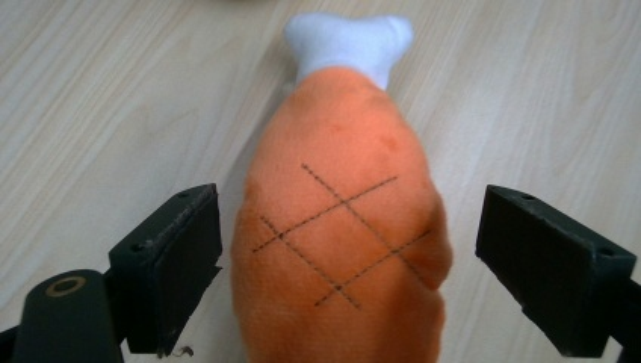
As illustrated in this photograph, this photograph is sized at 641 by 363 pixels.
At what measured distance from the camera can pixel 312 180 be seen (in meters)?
0.10

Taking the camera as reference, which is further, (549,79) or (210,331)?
(549,79)

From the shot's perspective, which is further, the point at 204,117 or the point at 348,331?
the point at 204,117

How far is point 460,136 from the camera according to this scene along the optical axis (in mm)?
161

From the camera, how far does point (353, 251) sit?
3.89 inches

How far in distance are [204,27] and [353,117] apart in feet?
0.33

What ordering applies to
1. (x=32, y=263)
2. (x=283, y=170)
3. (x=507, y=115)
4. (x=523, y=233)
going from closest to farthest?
1. (x=523, y=233)
2. (x=283, y=170)
3. (x=32, y=263)
4. (x=507, y=115)

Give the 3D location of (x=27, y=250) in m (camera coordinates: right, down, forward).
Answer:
(-0.123, 0.029, 0.137)

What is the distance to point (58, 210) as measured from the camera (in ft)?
0.46

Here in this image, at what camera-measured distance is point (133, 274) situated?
0.06 metres

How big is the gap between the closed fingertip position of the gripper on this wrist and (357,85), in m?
0.04

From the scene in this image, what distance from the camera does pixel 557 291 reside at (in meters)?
0.07

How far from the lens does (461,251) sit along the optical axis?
152mm

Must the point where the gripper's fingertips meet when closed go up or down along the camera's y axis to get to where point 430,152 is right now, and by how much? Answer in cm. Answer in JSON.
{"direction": "up", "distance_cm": 2.2}

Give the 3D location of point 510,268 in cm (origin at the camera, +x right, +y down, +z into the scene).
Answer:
(4.9, 2.2, 8.4)

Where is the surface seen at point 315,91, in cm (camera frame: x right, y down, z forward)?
(-0.2, -3.2, 11.5)

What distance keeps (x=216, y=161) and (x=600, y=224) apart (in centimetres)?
18.8

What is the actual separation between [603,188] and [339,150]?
149 mm

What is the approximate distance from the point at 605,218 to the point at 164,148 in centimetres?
21.4

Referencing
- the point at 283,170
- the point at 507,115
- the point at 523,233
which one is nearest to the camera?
the point at 523,233

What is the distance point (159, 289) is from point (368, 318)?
60 mm

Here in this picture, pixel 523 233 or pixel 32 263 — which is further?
pixel 32 263

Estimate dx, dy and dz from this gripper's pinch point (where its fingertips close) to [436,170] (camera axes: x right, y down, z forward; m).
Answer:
(0.046, -0.013, 0.044)

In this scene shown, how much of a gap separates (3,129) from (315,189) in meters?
0.15

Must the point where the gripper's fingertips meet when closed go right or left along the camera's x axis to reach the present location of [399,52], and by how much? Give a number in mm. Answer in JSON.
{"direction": "right", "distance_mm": 23}

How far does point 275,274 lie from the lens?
0.10 m

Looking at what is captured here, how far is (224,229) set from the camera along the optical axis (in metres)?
0.14
